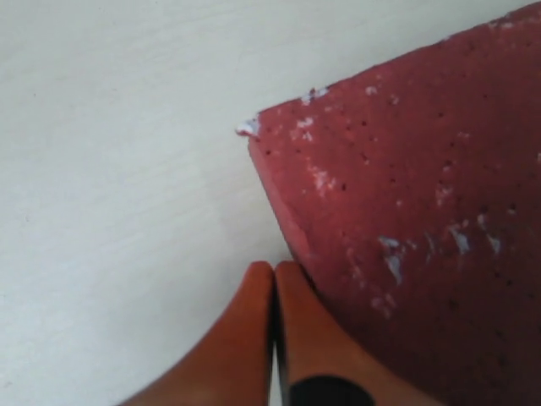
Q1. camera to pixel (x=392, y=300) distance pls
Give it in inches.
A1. 4 in

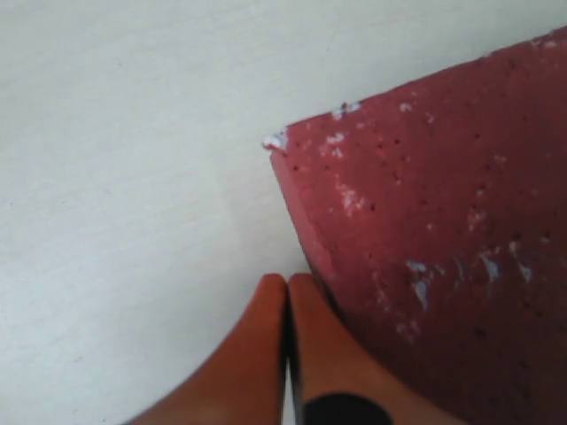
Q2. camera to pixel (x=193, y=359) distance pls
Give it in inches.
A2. 6 in

